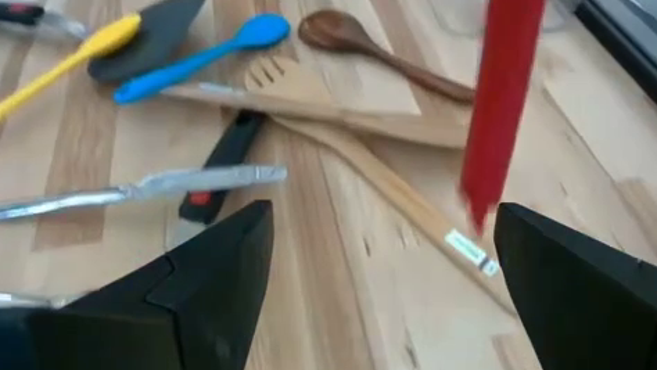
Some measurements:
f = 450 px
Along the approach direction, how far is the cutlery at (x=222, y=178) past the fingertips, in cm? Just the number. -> 18.8
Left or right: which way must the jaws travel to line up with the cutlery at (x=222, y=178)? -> left
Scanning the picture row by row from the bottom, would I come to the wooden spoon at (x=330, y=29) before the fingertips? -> no
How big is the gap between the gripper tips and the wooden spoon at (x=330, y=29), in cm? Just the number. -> 37.6
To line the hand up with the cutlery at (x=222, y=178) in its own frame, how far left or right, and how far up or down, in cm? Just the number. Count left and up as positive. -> (9.5, -7.7)
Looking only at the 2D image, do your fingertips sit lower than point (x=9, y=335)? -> no
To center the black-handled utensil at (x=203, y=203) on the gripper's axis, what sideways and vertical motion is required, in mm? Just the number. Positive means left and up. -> (106, -90)
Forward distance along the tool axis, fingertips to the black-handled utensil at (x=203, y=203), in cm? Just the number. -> 17.5
